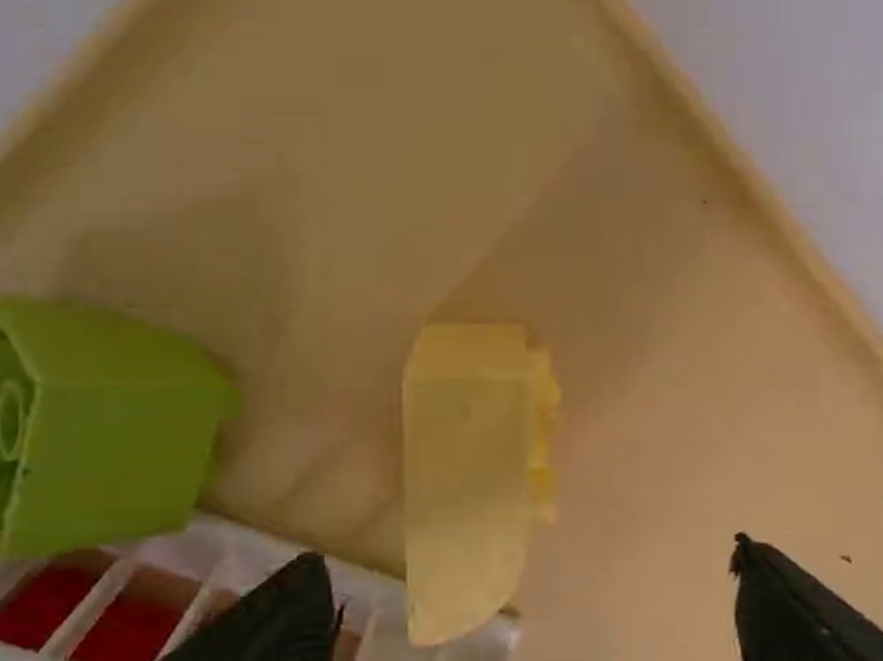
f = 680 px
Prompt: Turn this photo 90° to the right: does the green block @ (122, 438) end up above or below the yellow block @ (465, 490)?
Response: Above.

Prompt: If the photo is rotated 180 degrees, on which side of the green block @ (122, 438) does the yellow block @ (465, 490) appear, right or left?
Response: Left.

